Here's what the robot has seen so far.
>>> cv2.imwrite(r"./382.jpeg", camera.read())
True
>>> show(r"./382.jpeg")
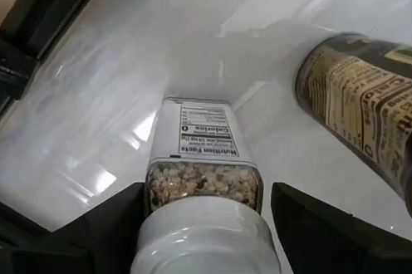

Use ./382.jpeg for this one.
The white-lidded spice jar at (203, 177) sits 30 millimeters from the gripper's fingertips.
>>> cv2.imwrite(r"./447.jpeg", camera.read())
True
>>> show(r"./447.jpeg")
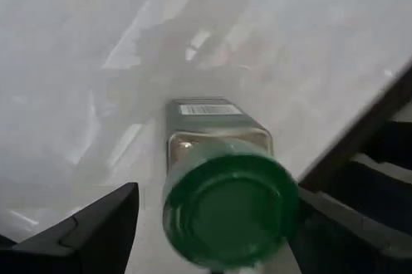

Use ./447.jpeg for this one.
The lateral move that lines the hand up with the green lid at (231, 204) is 3 millimeters to the right.
